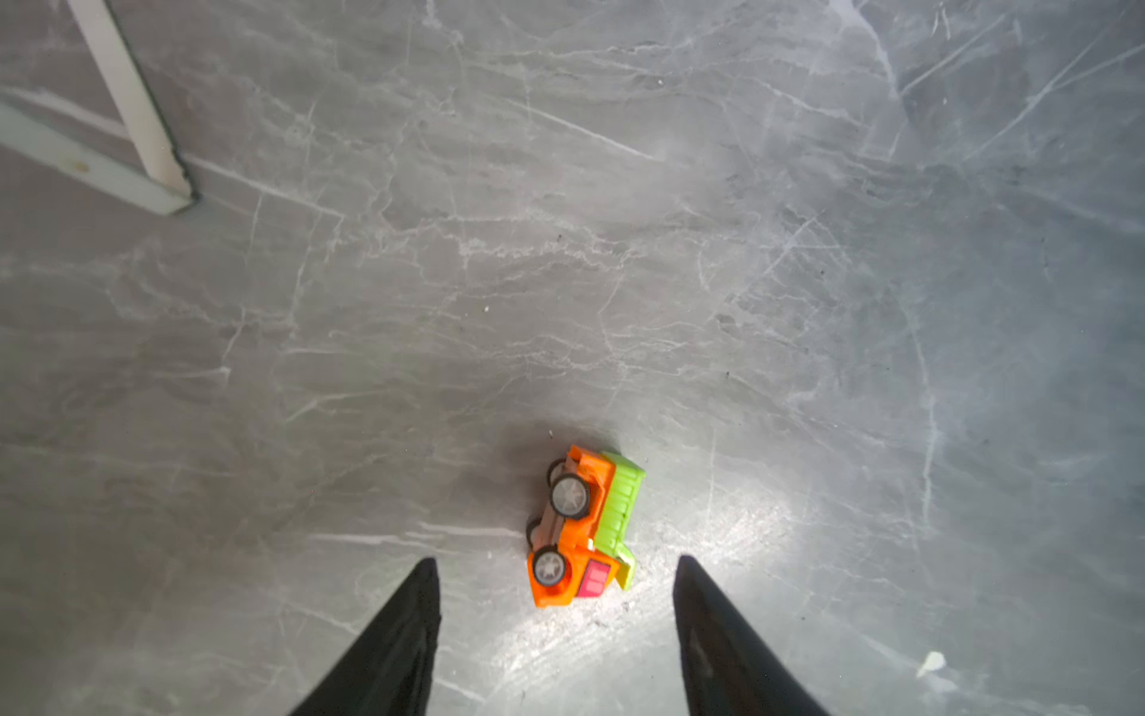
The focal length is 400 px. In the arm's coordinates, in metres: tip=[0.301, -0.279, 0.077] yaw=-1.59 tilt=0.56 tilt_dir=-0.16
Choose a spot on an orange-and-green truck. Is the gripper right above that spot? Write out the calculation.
Orange-and-green truck: at (583, 527)
Going straight down, the gripper lands at: (551, 527)
Error right in the image ~ 0.010 m
Error up in the image ~ 0.000 m
Image right, in the arm's axes = (cos(yaw), sin(yaw)) = (cos(-1.59), sin(-1.59)) = (-0.019, -1.000)
Image up, in the arm's axes = (-sin(yaw), cos(yaw)) = (1.000, -0.019)
Move = error right * image right + error up * image up = 0.010 * (-0.019, -1.000) + 0.000 * (1.000, -0.019) = (0.000, -0.010) m
New position = tip + move = (0.301, -0.279) + (0.000, -0.010) = (0.301, -0.289) m
Length of the move = sqrt(0.000**2 + (-0.010)**2) = 0.010 m
Lined up (within 0.02 m)? 0.010 < 0.02, so yes
